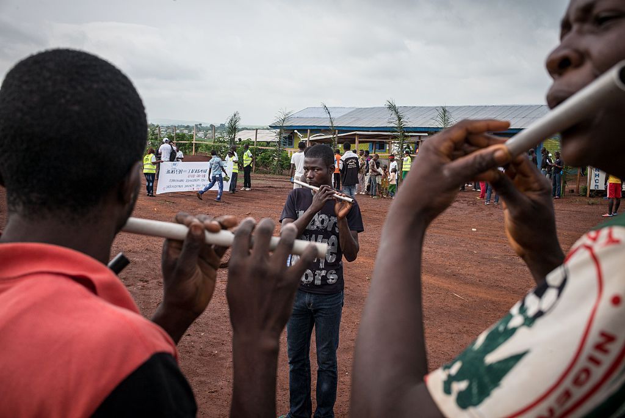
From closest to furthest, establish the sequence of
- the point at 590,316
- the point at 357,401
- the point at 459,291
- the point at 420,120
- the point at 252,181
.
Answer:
1. the point at 590,316
2. the point at 357,401
3. the point at 459,291
4. the point at 252,181
5. the point at 420,120

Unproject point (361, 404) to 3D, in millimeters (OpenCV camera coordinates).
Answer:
(104, 414, 1003)

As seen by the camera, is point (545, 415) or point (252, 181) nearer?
point (545, 415)

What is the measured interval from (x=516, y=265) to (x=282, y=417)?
23.4ft

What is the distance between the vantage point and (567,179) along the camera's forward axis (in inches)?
969

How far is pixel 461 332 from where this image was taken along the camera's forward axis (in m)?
6.09

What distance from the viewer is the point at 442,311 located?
6.86 meters

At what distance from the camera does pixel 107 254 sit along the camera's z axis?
132cm

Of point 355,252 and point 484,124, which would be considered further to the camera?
point 355,252

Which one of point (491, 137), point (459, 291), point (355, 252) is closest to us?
point (491, 137)

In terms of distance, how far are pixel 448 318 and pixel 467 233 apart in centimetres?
690

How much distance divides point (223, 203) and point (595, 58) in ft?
52.2

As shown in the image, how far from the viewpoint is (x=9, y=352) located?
96 cm

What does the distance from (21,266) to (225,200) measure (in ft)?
54.0

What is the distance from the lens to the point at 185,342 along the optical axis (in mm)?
5512

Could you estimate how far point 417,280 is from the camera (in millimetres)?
1104

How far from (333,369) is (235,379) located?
9.15 ft

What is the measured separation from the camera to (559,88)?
1.10m

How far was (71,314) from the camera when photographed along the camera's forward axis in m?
0.99

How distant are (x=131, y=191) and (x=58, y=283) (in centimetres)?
35

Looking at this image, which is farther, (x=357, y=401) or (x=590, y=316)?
(x=357, y=401)

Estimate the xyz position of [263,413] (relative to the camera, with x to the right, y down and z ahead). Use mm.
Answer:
(-138, 573, 1329)

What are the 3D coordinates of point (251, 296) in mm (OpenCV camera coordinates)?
(-170, 244, 1327)
